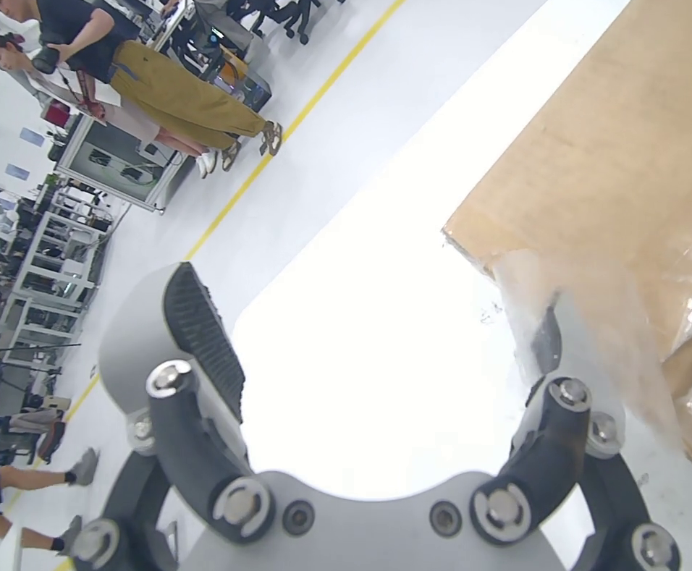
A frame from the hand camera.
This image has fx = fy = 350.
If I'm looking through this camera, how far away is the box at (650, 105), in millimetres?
130 mm
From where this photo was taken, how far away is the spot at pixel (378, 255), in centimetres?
45.4 cm
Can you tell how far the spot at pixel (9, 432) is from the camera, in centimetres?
352.7 cm
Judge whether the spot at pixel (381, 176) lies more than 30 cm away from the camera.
yes
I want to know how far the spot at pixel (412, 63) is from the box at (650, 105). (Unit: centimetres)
173.5 cm
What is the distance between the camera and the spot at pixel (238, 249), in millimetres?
2131 mm
